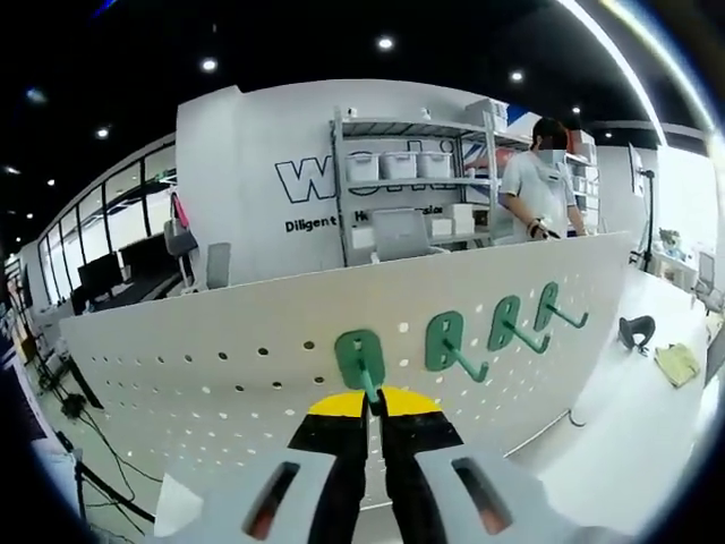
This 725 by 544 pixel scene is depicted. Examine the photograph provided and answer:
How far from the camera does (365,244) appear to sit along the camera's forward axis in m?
2.16

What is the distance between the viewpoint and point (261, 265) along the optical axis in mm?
2354

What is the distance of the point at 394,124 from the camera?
5.948 ft

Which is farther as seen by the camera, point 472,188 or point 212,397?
point 472,188

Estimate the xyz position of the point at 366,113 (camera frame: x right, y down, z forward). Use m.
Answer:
(-0.020, -1.756, 2.143)

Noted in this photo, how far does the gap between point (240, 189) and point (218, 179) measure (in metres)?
0.27

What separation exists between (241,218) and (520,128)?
152.29 inches

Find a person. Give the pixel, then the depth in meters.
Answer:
(542, 181), 1.089 meters

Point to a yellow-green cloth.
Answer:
[679,363]

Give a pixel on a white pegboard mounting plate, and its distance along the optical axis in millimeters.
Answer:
(227, 351), 111 millimeters

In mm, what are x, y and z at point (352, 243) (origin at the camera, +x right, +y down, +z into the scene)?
(-137, -307, 2120)

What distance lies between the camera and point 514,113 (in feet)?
7.90

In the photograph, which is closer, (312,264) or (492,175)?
(492,175)

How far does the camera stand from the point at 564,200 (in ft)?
3.56

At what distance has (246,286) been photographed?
0.10 metres

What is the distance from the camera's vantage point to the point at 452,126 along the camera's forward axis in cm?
187.1

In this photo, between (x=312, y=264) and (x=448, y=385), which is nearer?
(x=448, y=385)

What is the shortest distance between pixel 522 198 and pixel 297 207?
2026mm

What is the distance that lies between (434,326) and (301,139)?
252.6 centimetres

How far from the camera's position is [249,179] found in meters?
2.06
